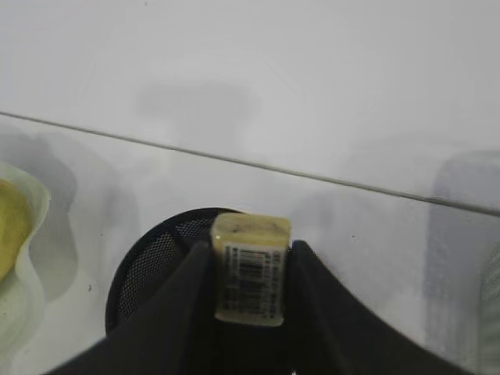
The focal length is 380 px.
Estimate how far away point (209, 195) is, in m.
0.29
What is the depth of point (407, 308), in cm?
25.2
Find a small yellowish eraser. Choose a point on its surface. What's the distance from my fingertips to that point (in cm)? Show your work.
Where the fingertips would meet: pixel (247, 252), depth ≈ 12.1 cm
Small yellowish eraser: pixel (251, 269), depth ≈ 10.9 cm
Forward = object depth - fingertip depth = 10.9 - 12.1 = -1.2 cm
Right of the fingertips ≈ 0.1 cm
Down from the fingertips ≈ 0.2 cm
Distance = √(forward² + right² + down²) = √((-1.2)² + 0.1² + 0.2²) = 1.2 cm
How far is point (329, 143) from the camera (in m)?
0.31
